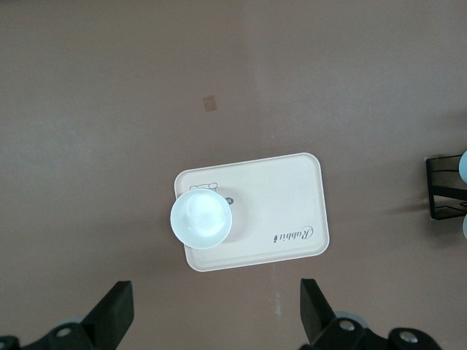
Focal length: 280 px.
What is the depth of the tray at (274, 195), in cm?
60.7
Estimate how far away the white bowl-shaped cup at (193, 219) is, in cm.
54.6
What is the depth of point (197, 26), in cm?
57.0
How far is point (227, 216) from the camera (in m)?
0.559
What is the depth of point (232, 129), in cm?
58.7
